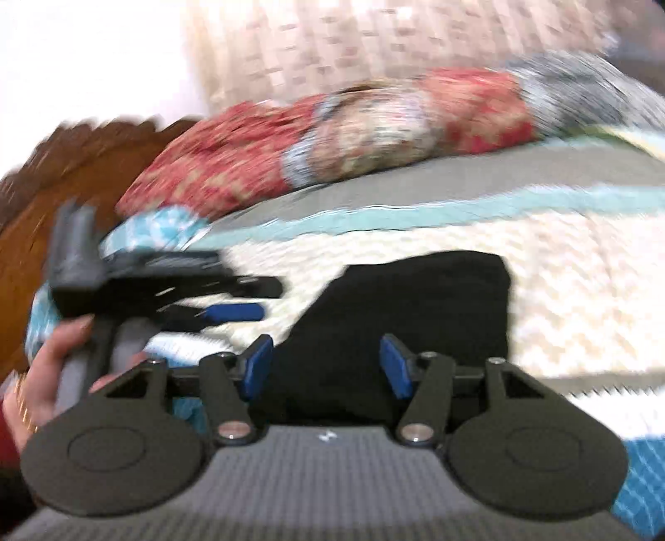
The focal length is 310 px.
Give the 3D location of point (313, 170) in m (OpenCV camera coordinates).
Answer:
(-0.029, -0.250, 0.777)

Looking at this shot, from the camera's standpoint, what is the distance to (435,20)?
3.024 ft

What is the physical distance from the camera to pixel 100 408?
5.2 centimetres

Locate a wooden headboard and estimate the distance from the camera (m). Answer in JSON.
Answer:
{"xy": [62, 187], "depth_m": 0.763}

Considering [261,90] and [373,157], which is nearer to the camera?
[373,157]

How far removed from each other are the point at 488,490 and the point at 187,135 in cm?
141.3

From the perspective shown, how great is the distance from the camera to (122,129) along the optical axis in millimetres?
985

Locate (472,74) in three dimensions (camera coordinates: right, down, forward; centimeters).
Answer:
(41.3, -54.0, 67.9)

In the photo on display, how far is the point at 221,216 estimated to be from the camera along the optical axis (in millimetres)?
920

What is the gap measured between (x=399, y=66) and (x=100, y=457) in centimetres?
143.1

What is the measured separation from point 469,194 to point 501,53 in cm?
98.9

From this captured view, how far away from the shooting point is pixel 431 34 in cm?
97.3

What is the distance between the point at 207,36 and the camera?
1237 millimetres

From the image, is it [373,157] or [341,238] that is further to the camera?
[373,157]

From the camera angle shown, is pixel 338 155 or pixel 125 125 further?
pixel 125 125

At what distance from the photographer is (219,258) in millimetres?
199

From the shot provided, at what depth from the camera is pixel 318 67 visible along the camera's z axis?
1.213 meters

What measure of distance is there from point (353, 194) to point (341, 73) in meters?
0.871
